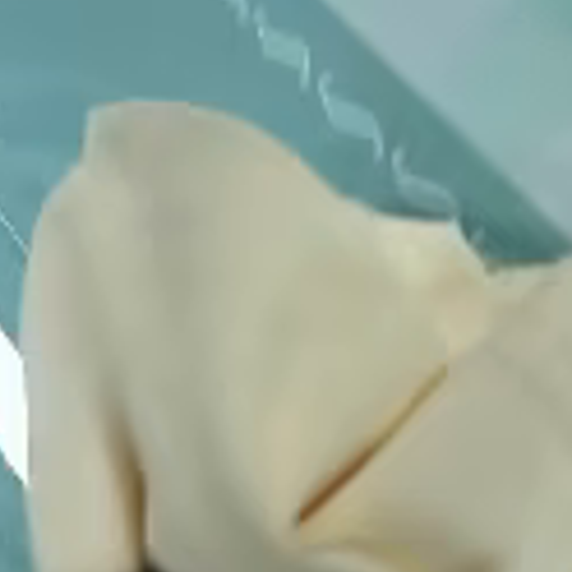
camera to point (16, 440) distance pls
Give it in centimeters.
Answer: 39.8 cm
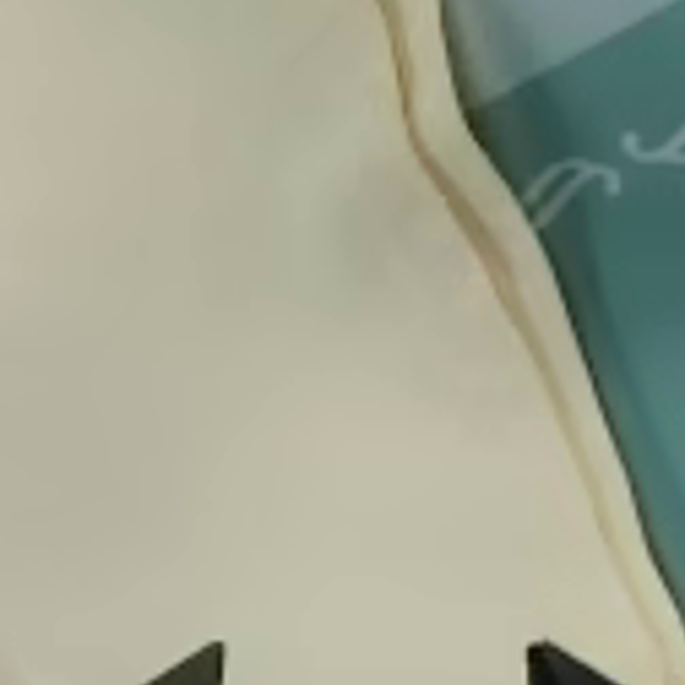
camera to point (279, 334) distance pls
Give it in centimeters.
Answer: 27.5 cm
